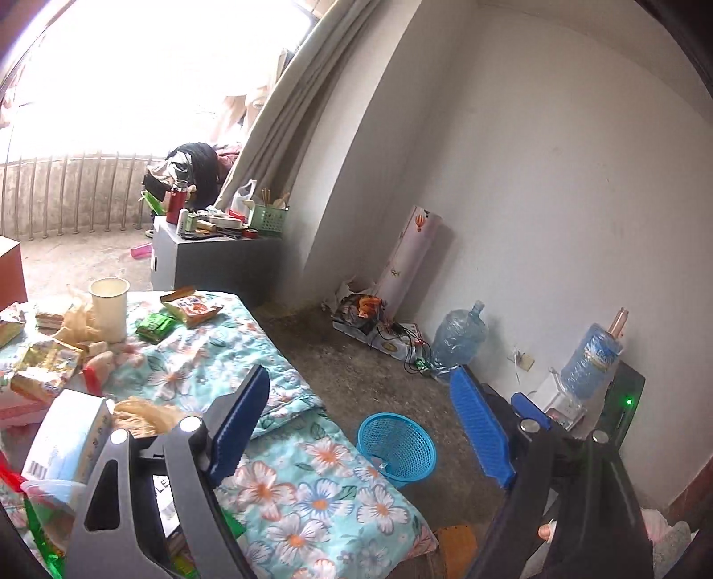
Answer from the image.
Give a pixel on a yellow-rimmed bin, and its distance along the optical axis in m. not in the image
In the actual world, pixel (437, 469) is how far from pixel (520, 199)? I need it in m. 1.45 m
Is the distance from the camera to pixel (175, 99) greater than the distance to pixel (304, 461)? yes
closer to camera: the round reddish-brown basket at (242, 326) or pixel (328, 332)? round reddish-brown basket not visible
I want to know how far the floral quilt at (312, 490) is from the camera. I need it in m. 0.27 m
